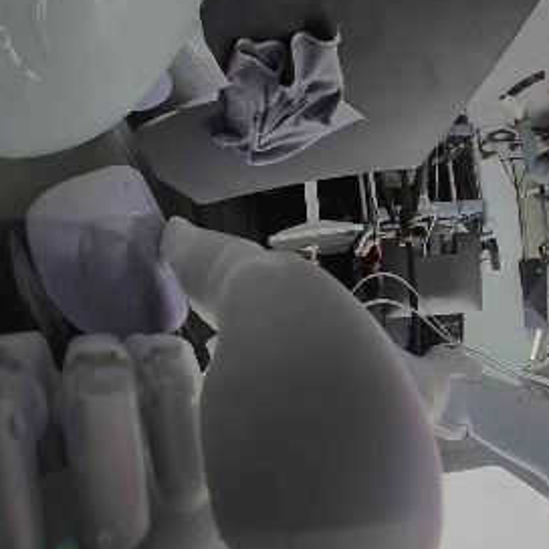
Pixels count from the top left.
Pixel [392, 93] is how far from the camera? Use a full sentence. Pixel [392, 93] lies at roughly 14.5 in from the camera.
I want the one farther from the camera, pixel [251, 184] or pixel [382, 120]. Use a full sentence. Out of pixel [251, 184] and pixel [382, 120], the one further from the camera is pixel [251, 184].
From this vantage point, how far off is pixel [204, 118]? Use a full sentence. The range from the camera to pixel [204, 118] is 14.7 in.
